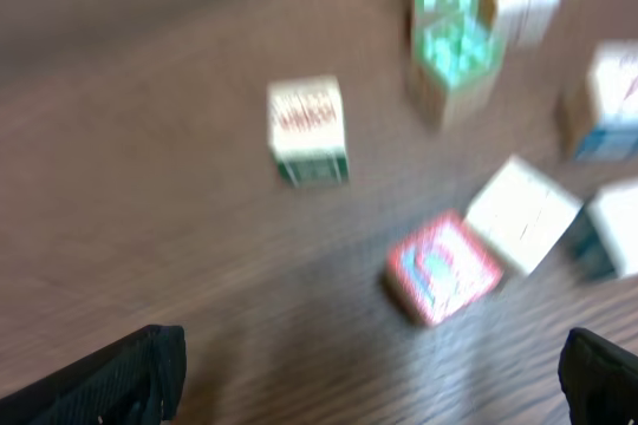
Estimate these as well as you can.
[request] Required end-effector translation to the cream-white cube seen at (525, 208) (cm)?
[reply] right: 6.0, up: 1.4 and forward: 5.3
[request] The red cube seen at (443, 270), left of the hand or right of it?
[reply] right
[request] How far forward until the jaws are level with the red cube seen at (443, 270) (cm)?
[reply] 4.0
